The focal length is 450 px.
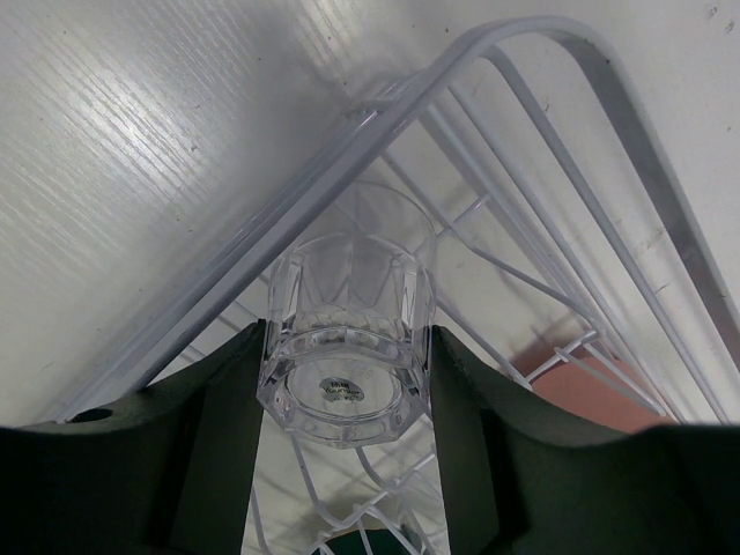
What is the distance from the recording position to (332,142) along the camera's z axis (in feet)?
0.621

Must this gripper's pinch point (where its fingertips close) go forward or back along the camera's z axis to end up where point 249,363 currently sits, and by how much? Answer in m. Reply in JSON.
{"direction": "back", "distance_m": 0.029}

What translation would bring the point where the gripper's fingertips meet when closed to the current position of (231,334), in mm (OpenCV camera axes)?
(-62, 9, 76)

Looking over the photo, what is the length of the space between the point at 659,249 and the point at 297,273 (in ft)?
0.711

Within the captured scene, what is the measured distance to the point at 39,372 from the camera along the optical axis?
0.701 ft

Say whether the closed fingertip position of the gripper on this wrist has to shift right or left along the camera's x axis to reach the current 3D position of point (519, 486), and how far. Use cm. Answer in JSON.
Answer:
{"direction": "right", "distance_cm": 2.6}

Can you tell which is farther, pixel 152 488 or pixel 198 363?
pixel 198 363

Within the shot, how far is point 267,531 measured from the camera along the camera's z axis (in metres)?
0.306

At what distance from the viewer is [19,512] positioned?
0.047 meters

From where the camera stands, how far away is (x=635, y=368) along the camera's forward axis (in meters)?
0.297

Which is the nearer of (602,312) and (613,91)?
(613,91)

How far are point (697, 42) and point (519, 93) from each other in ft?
0.277

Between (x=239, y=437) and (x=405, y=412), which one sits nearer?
(x=239, y=437)

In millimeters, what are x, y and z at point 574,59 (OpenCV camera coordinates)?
(88, -94, 191)

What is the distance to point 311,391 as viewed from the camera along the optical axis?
0.430 feet

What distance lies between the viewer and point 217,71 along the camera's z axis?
0.168 meters

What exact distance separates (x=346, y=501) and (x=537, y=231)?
21.5 cm

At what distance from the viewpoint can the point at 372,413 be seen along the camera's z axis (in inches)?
5.39

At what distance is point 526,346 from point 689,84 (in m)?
0.153

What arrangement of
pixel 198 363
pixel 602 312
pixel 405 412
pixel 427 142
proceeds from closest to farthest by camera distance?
pixel 198 363, pixel 405 412, pixel 427 142, pixel 602 312

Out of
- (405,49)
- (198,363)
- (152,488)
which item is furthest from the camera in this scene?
(405,49)

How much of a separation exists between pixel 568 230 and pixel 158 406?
21.4 centimetres

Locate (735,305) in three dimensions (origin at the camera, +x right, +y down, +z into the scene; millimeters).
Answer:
(237, 16, 289)

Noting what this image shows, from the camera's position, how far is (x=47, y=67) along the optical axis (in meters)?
0.157

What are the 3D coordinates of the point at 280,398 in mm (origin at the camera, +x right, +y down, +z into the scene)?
(-26, 34, 132)

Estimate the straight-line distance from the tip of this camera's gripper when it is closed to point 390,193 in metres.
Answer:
0.081

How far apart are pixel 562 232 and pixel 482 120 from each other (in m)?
0.077
